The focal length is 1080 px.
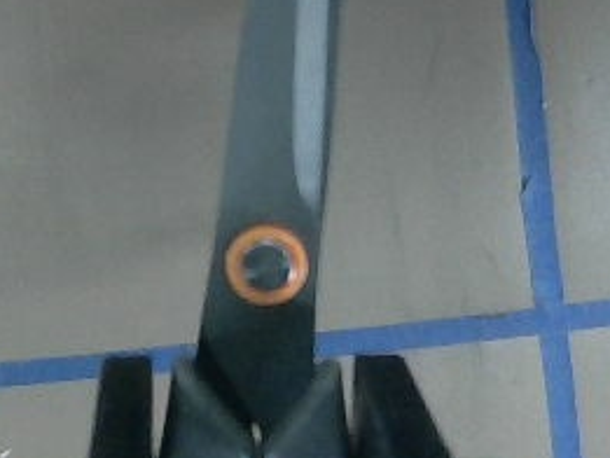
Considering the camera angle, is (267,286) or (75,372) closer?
(267,286)

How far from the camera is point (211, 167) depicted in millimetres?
381

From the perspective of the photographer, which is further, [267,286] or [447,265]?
[447,265]

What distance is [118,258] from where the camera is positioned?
38.8cm

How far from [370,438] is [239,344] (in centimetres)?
2.3

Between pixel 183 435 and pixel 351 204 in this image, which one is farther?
pixel 351 204

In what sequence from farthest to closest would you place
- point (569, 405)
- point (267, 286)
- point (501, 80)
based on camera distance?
point (569, 405) → point (501, 80) → point (267, 286)

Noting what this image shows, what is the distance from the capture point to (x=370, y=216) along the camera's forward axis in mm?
385

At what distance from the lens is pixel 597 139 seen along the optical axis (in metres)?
0.382

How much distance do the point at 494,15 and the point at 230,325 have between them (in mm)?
258

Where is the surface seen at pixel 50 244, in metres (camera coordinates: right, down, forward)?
(-0.092, 0.006, 0.388)

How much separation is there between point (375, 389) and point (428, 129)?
0.233m

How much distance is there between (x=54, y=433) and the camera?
40.4 cm

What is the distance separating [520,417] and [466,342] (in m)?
0.033

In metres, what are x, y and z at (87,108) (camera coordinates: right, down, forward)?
(-0.077, -0.043, 0.378)

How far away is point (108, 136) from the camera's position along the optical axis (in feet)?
1.247

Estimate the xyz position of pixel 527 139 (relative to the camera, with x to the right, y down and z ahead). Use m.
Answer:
(0.075, -0.031, 0.381)

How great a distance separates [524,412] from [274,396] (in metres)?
0.277

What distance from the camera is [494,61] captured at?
37.5 cm

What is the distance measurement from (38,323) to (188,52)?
0.114 metres

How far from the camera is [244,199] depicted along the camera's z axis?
139 millimetres

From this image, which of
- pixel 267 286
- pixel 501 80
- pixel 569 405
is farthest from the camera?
pixel 569 405

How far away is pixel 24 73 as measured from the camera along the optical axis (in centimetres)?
37.5
